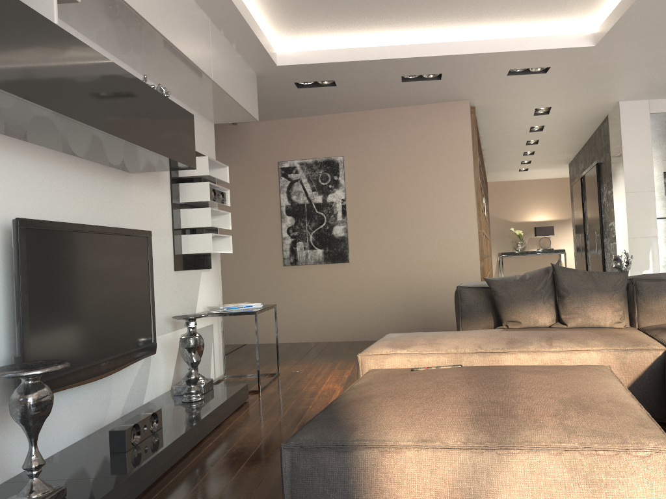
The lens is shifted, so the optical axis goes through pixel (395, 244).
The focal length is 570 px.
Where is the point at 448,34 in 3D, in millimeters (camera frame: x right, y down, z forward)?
(433, -1719, 4700)

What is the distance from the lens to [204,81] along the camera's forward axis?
3731mm

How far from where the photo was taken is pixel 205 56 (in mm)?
3596

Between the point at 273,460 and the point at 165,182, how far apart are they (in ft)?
6.86

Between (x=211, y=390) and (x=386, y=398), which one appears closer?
(x=386, y=398)

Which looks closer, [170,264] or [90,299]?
[90,299]

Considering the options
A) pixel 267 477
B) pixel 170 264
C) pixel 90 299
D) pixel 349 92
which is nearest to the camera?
pixel 267 477

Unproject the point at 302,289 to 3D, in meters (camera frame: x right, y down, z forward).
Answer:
(-1.04, 0.51, 6.34)

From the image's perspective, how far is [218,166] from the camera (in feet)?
14.4

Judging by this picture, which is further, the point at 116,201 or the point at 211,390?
the point at 211,390

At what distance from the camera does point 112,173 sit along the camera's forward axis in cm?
312

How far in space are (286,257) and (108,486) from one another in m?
4.34

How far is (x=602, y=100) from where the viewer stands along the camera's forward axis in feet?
20.8

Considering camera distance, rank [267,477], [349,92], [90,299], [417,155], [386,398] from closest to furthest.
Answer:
1. [386,398]
2. [267,477]
3. [90,299]
4. [349,92]
5. [417,155]

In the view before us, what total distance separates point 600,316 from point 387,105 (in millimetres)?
3616

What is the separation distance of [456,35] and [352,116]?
1.85m

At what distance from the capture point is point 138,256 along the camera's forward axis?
3074 mm

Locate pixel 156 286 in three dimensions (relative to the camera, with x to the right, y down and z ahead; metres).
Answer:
(-1.50, 0.27, 3.58)

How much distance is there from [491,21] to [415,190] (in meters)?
2.08

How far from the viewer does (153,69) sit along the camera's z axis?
3450mm

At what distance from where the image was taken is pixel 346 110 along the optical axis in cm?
617

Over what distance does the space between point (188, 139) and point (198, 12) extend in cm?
88

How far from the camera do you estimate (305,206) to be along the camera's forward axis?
6311mm
